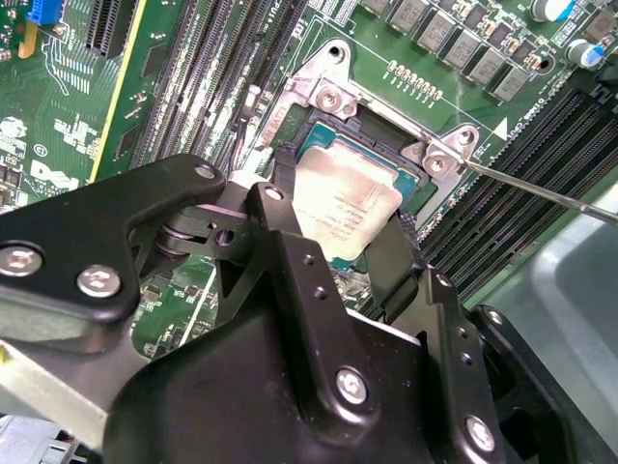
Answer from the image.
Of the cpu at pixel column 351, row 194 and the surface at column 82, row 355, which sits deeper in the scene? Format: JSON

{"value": "cpu at pixel column 351, row 194"}

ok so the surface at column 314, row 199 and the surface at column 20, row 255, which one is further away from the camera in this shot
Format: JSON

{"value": "surface at column 314, row 199"}

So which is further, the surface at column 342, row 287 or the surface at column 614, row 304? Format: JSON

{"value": "surface at column 342, row 287"}

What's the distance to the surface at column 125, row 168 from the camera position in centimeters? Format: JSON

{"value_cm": 14.3}

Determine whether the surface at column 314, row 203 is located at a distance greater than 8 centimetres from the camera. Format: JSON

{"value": true}

